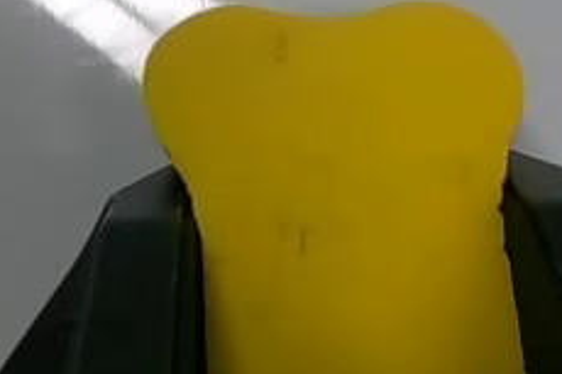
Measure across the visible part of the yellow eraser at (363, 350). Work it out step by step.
Real span ≈ 2.6 cm
Opposite edges: (208, 367), (519, 333)
Span in pixels = √((519 − 208)² + (367 − 333)²) = 313 px
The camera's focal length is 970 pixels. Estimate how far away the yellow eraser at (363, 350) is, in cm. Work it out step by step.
Distance = focal length × real span ÷ span in pixels = 970 × 2.6 ÷ 313 = 8.1 cm
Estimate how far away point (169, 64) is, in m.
0.092
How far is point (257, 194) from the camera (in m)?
0.085
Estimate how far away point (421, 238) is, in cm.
8.3
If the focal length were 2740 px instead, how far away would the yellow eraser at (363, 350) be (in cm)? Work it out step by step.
Distance = focal length × real span ÷ span in pixels = 2740 × 2.6 ÷ 313 = 22.8 cm
